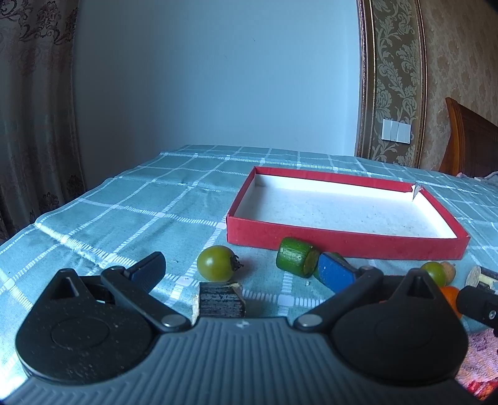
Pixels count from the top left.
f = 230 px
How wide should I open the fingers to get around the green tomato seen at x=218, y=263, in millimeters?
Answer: 32
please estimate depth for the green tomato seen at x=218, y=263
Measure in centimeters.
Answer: 18.3
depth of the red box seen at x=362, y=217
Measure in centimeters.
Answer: 30.2
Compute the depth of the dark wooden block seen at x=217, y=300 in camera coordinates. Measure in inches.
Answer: 5.3
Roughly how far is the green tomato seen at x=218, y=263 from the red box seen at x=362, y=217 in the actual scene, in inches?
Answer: 8.9
